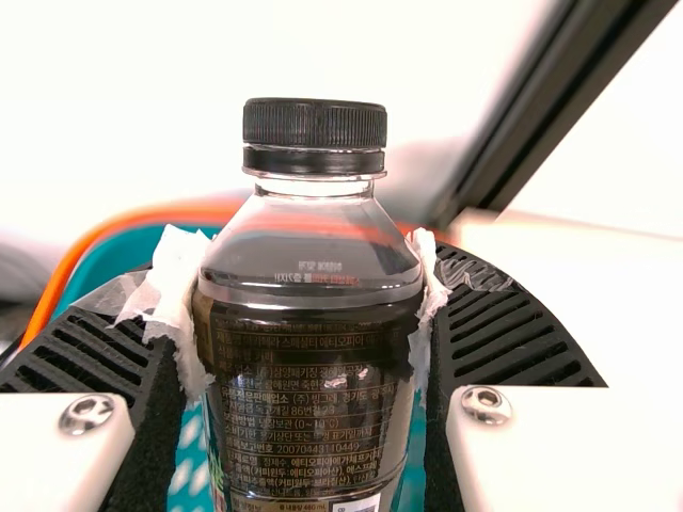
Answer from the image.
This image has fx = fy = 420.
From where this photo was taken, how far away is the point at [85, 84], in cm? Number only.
36.0

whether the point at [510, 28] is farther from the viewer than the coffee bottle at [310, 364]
yes

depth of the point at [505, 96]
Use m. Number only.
0.318

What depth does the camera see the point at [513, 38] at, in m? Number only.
0.285

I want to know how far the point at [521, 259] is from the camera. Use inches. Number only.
13.8

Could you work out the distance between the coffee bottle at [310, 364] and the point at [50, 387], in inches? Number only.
1.9

